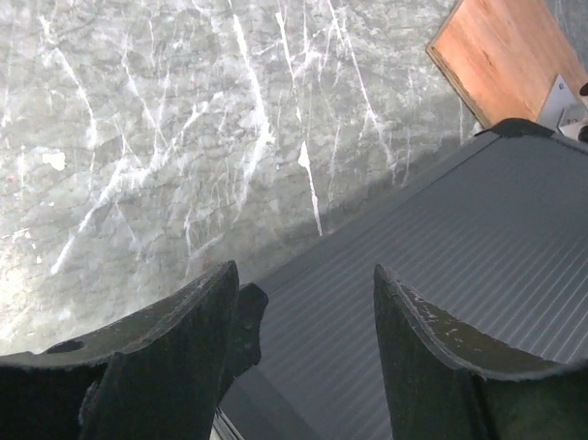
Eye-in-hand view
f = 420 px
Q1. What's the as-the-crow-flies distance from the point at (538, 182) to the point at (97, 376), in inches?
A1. Around 15.9 inches

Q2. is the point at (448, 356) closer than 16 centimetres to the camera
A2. Yes

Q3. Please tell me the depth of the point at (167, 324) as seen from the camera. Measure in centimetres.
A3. Around 9.0 centimetres

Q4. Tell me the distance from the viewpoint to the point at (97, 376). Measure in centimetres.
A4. Around 5.8 centimetres

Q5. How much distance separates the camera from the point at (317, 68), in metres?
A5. Around 0.366 metres

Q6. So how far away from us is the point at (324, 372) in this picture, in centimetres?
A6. Around 23.8 centimetres

